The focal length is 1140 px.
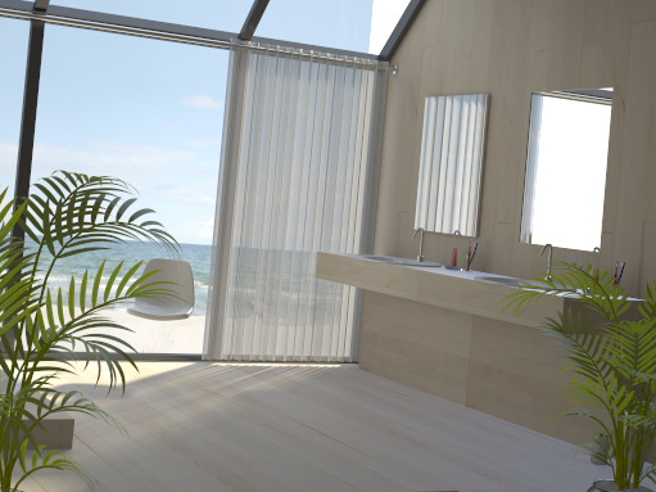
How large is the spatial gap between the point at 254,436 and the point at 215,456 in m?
0.50

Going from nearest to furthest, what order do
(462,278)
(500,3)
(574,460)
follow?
(574,460) → (462,278) → (500,3)

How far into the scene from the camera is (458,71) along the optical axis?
7200 mm

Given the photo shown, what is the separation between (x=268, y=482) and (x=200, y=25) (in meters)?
13.7

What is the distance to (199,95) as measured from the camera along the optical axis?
17.5 m

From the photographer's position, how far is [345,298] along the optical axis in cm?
781

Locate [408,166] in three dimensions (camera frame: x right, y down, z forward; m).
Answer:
(0.54, -0.54, 7.64)

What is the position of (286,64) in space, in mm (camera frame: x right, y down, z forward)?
(-271, -1198, 7459)

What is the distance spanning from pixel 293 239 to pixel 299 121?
79 cm

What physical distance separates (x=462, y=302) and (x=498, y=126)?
124 cm

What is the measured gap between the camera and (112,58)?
17106mm

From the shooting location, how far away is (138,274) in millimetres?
17439

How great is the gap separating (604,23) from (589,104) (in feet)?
1.43

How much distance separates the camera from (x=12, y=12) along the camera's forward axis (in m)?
6.50

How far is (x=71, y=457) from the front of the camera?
15.2 feet

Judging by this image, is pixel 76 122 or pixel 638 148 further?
pixel 76 122

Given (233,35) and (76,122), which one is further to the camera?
(76,122)

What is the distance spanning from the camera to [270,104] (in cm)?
739

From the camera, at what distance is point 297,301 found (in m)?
7.61

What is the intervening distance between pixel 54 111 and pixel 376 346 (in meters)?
10.6

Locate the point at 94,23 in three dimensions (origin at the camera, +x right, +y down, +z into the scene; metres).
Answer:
(-1.42, -1.35, 6.75)

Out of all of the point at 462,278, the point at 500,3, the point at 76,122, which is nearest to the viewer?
the point at 462,278

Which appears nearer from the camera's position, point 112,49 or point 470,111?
point 470,111
